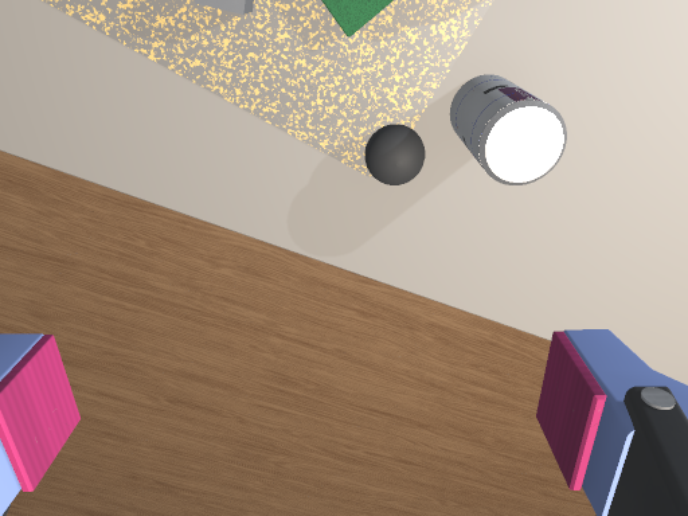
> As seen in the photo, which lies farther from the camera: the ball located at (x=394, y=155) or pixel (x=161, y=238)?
Of the pair the ball located at (x=394, y=155) and pixel (x=161, y=238), the one farther out is pixel (x=161, y=238).
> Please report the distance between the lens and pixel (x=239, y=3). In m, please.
Pixel (x=239, y=3) appears at a camera distance of 0.396 meters.
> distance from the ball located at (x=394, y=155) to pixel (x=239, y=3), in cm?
From the ball located at (x=394, y=155) to pixel (x=239, y=3) it is 17.5 centimeters.
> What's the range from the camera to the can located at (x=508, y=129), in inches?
The camera sees the can located at (x=508, y=129) at a depth of 14.6 inches.
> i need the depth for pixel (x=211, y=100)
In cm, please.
The estimated depth of pixel (x=211, y=100) from the camera is 47.8 centimeters.
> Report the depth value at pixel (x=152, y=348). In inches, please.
From the lens, pixel (x=152, y=348) is about 58.1 inches away.
